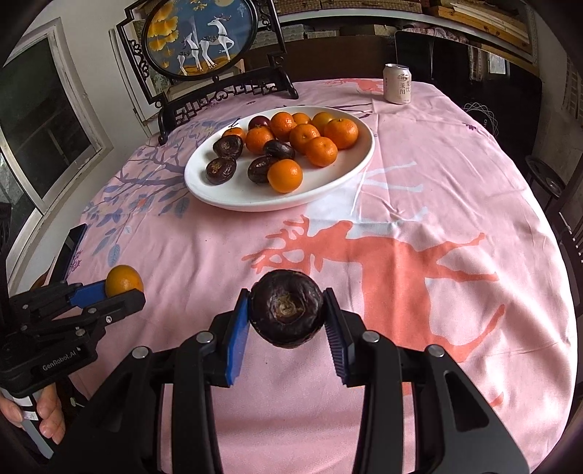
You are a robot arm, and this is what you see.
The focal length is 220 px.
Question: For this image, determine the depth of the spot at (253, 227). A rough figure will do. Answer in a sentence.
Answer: It's roughly 231 millimetres from the lens.

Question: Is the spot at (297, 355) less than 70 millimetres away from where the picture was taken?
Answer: no

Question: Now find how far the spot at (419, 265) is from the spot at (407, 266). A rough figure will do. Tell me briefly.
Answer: Just about 11 millimetres.

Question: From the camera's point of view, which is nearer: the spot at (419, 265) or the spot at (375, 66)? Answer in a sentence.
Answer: The spot at (419, 265) is nearer.

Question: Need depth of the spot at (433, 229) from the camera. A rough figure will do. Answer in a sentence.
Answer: Its depth is about 179 millimetres.

